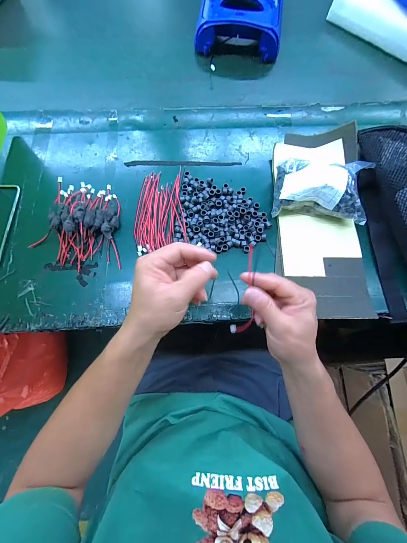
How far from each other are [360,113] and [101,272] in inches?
21.18

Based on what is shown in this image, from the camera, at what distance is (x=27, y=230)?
37.8cm

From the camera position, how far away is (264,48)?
1.536ft

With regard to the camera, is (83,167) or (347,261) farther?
(83,167)

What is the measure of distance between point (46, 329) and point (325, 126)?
0.571m

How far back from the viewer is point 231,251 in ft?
1.209

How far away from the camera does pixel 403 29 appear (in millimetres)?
467

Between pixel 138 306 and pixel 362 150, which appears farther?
pixel 362 150

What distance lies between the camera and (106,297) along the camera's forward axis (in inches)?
13.73

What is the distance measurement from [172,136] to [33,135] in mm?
249

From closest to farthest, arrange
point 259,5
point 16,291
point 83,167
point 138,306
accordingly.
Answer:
point 138,306 < point 16,291 < point 83,167 < point 259,5

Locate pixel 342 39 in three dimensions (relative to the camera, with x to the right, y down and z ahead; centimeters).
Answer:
(30.3, -50.5, 52.5)

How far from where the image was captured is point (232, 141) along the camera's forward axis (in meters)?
0.432

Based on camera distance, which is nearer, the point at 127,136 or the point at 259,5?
the point at 127,136

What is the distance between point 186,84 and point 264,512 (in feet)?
2.179

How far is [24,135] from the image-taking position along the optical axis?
430 millimetres

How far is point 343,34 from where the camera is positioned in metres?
0.518

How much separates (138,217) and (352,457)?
419 mm

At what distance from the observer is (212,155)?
16.68 inches

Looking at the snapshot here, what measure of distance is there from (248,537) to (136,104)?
62.5cm

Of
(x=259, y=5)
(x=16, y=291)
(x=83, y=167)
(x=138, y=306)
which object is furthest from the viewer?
(x=259, y=5)

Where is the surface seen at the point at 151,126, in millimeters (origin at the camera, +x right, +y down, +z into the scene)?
(-96, -264, 439)

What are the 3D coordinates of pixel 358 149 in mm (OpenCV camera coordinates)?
(247, -194, 382)
